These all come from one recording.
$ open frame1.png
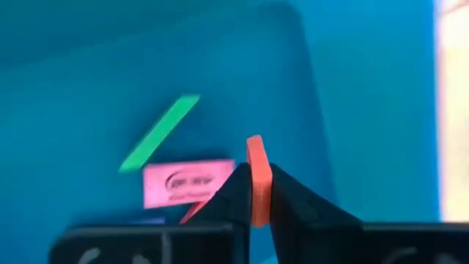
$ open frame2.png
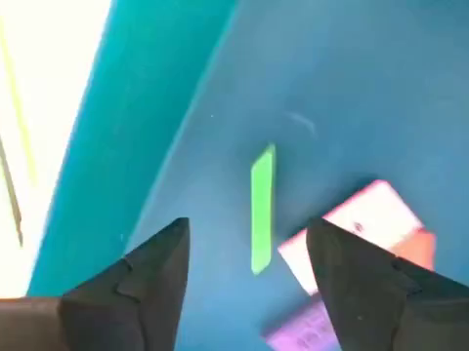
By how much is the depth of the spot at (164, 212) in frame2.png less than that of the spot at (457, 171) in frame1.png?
3.0 inches

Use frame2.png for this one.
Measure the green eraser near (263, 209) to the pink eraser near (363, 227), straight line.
1.5 inches

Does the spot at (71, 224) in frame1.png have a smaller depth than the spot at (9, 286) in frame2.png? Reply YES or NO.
YES

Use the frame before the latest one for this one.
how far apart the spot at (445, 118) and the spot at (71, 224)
11.3 inches

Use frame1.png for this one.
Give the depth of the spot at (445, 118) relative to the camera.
8.0 inches

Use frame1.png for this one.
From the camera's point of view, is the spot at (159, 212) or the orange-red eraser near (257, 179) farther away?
the spot at (159, 212)

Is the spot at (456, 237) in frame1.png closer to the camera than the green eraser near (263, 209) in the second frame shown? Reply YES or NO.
YES

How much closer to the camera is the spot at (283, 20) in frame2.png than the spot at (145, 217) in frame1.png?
0.8 inches

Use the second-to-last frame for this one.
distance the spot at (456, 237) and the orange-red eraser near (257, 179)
2.3 inches

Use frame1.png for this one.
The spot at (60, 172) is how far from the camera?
4.7 inches

